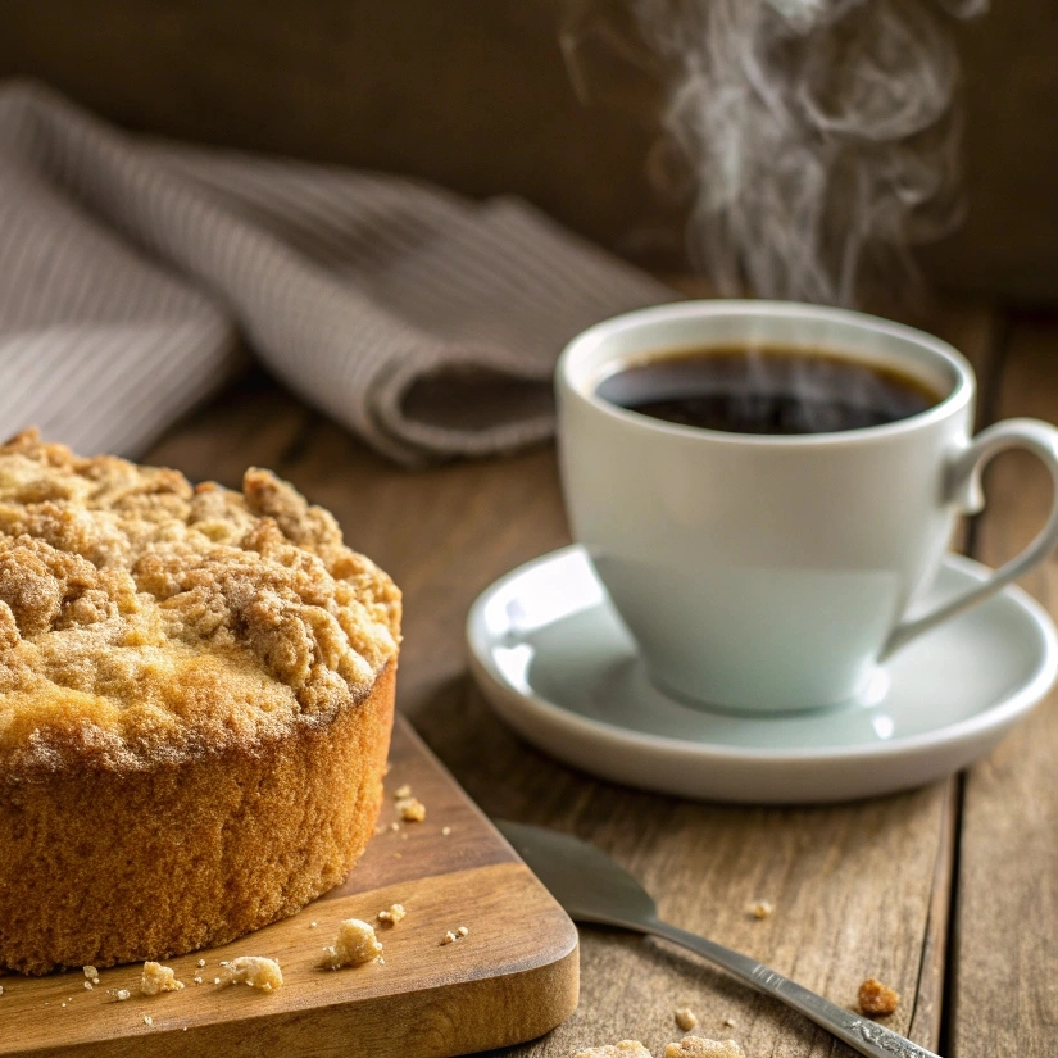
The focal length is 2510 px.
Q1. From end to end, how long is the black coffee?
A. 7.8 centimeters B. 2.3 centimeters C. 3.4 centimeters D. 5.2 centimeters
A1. A

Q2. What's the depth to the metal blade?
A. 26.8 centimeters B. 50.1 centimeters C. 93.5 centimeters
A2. B

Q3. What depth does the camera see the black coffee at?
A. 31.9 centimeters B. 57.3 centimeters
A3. B

